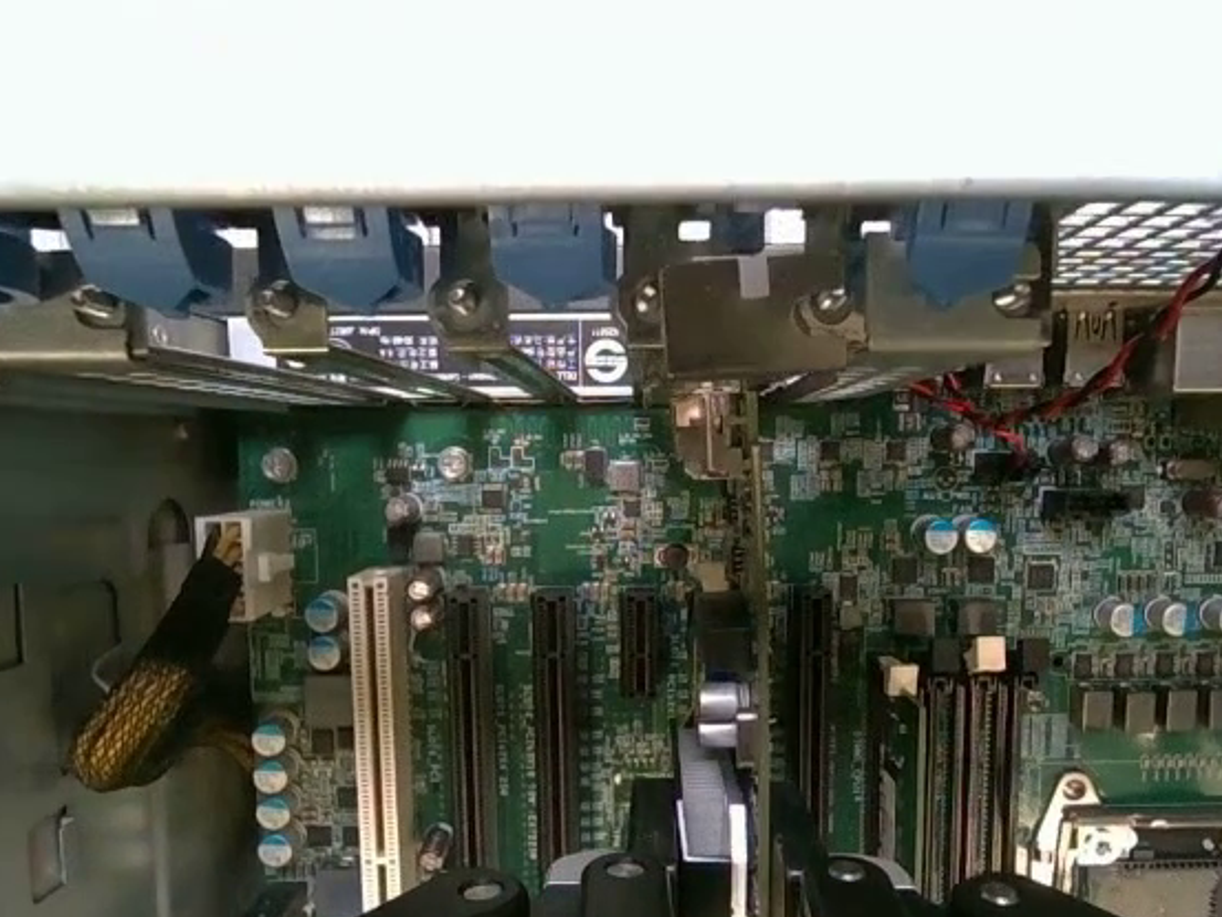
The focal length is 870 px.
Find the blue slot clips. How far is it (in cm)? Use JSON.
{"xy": [540, 241], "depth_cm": 8.2}
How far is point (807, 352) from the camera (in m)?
0.099
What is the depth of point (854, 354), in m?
0.103
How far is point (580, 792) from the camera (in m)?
0.215
